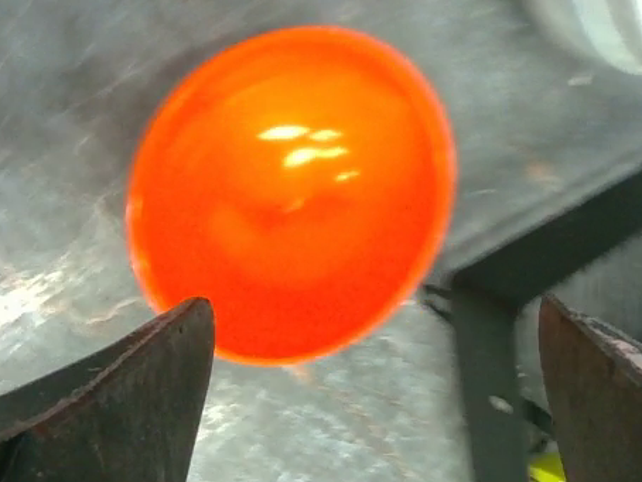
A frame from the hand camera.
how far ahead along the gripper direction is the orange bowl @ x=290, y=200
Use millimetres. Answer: 79
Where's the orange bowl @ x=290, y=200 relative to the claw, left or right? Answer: left
